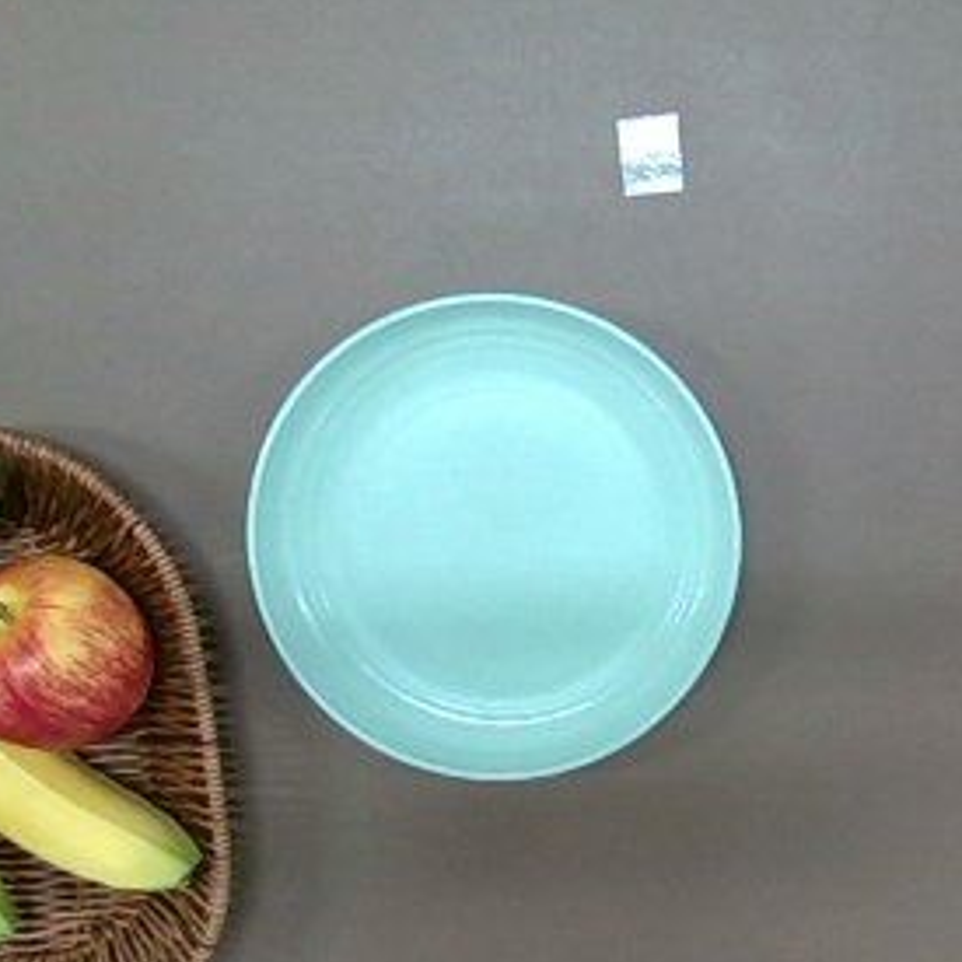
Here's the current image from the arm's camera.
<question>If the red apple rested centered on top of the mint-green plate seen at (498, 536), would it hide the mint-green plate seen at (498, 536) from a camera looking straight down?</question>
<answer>no</answer>
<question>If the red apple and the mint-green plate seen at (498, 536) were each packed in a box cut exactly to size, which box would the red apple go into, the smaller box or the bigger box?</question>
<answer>the smaller box</answer>
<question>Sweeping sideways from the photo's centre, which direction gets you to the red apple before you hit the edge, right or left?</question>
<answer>left</answer>
